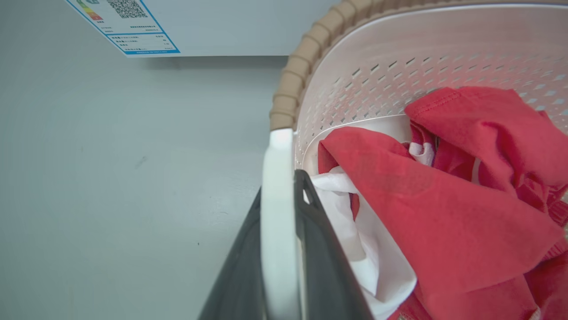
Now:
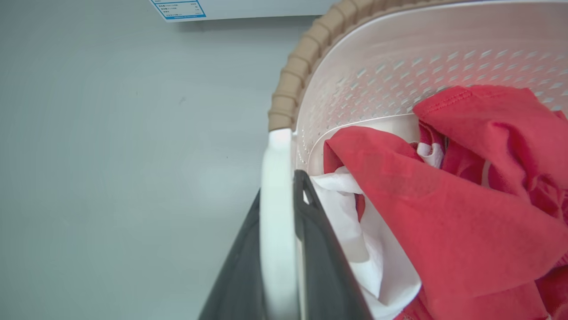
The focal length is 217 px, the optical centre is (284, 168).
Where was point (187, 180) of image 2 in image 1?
[165, 274]
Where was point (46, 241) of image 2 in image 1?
out of view
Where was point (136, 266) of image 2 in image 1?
out of view
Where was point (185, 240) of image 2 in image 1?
out of view
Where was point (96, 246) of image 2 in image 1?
out of view
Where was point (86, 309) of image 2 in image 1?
out of view
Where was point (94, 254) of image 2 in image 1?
out of view
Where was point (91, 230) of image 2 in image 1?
out of view
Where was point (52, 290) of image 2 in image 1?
out of view
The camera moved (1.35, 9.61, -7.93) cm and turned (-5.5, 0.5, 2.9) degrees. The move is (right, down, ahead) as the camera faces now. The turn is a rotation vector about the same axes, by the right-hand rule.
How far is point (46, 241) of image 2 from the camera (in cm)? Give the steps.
Match in image 1: out of view, so can't triangulate
Depth: about 33.5 cm
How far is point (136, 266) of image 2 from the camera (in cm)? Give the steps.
Match in image 1: out of view, so can't triangulate
Depth: about 34.3 cm
